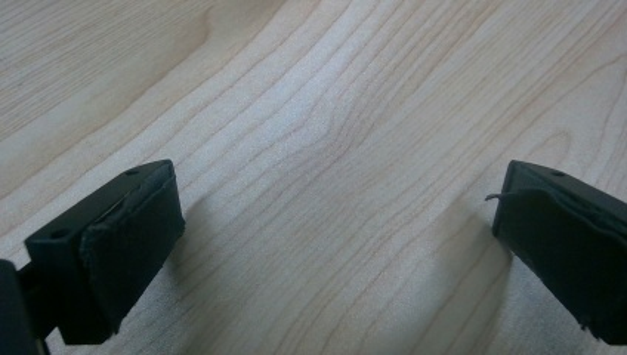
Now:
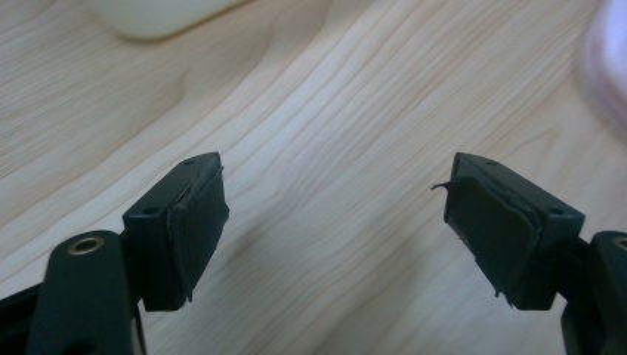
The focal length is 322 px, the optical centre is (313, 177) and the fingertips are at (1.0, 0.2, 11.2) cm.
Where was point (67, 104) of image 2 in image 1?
[79, 48]
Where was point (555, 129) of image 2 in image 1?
out of view
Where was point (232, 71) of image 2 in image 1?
[261, 6]
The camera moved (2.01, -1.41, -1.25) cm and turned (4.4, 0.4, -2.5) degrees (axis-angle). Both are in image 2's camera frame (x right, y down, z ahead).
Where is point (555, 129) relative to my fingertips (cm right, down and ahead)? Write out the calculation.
In image 1: out of view, so can't triangulate
Depth by eye ≈ 13.9 cm
Right of the camera = (x − centre x) × depth ÷ focal length = (555 − 313) × 13.9 ÷ 322 = 10.4 cm
Down from the camera = (y − centre y) × depth ÷ focal length = (129 − 177) × 13.9 ÷ 322 = -2.1 cm
From the fingertips = (right, down, depth) − fingertips = (10.4, -2.1, 13.9) − (1.0, 0.2, 11.2) = (9.4, -2.3, 2.7) cm
Would the fingertips close on that exact spot? no
